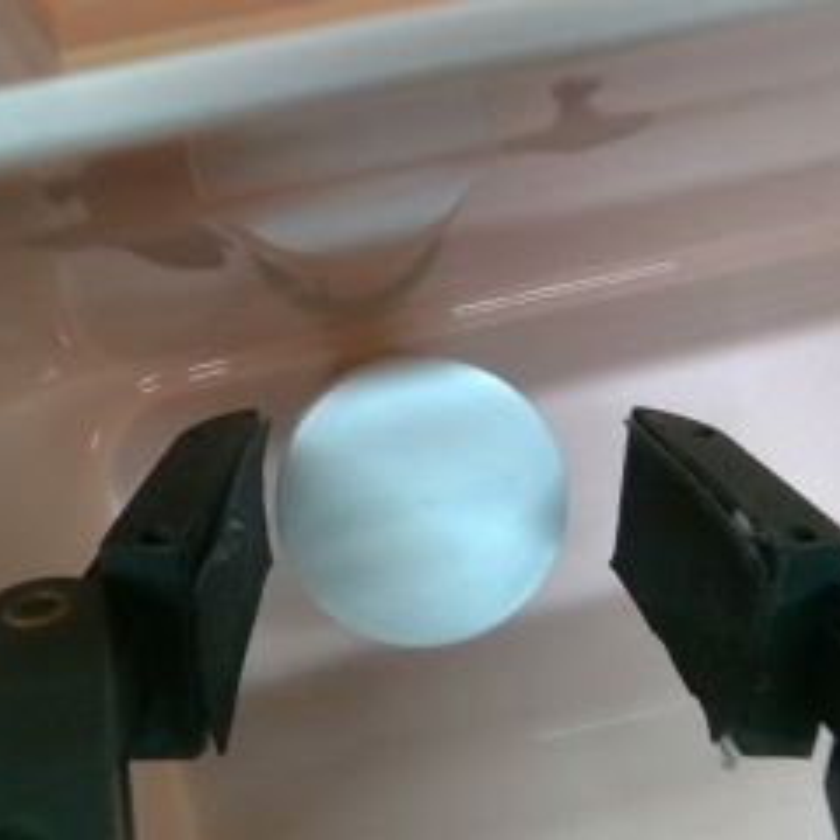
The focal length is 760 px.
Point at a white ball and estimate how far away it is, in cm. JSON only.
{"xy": [425, 477], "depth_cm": 11.1}
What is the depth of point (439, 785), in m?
0.163
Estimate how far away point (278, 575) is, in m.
0.159
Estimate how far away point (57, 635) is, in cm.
6.3
